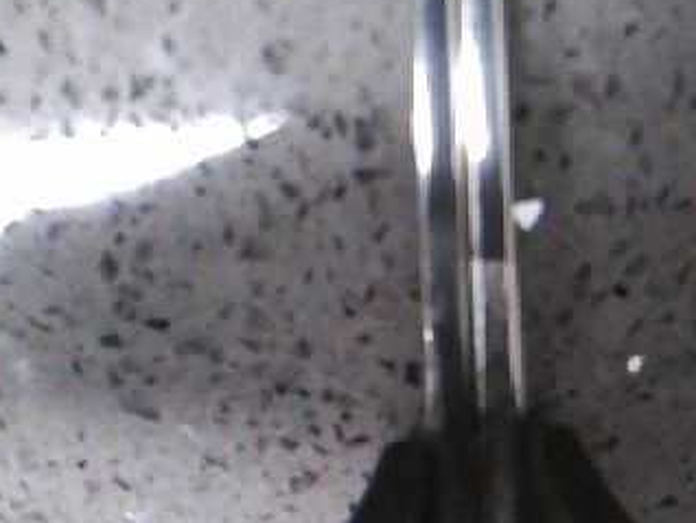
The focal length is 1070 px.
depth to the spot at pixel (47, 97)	4.4 inches
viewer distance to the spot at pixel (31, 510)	5.1 inches
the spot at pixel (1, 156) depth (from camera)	4.5 inches
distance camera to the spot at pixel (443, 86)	4.2 inches
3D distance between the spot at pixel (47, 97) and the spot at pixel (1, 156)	0.3 inches
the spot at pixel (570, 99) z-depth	4.2 inches
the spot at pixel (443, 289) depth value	4.5 inches
